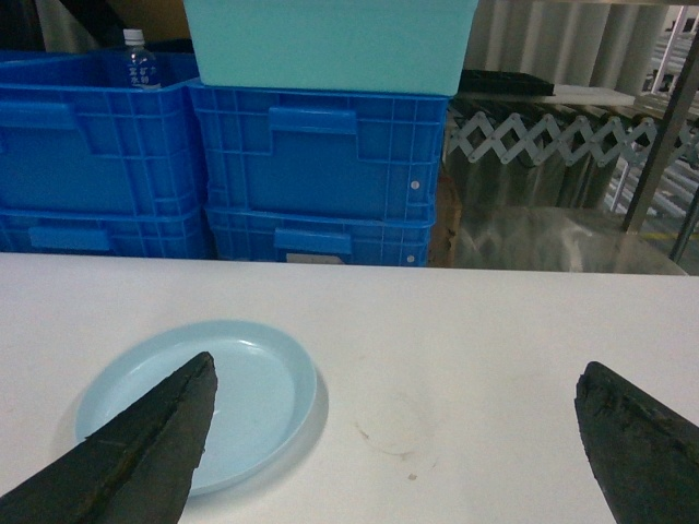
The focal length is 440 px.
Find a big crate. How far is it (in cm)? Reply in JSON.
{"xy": [270, 237], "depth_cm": 60.8}
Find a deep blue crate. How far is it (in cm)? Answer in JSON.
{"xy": [321, 153], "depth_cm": 54.6}
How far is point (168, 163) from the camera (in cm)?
53.3
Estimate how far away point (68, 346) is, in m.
0.42
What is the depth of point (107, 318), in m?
0.47
